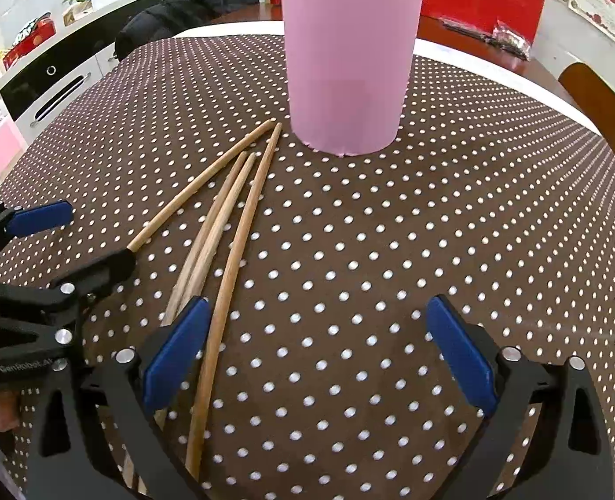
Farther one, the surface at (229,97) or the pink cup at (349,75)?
When the surface at (229,97) and the pink cup at (349,75) are compared by camera distance, the farther is the surface at (229,97).
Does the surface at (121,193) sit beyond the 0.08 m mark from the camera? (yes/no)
yes
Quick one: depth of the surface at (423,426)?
The surface at (423,426) is at a depth of 0.087 m.
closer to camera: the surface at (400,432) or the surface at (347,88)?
Out of the surface at (400,432) and the surface at (347,88), closest to the camera is the surface at (400,432).
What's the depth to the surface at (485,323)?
The estimated depth of the surface at (485,323) from the camera is 0.106 m.
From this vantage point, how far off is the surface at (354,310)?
The surface at (354,310) is at a depth of 0.115 m.
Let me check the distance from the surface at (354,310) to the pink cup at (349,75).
The distance of the surface at (354,310) from the pink cup at (349,75) is about 0.115 m.
